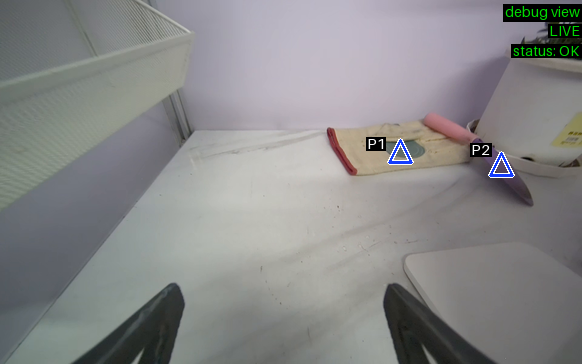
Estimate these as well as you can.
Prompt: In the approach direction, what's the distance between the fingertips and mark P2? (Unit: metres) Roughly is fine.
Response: roughly 0.20m

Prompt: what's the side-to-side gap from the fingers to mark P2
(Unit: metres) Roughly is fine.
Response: right 0.31m

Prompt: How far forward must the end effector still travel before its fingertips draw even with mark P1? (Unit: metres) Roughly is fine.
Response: roughly 0.29m

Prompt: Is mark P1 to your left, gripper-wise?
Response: no

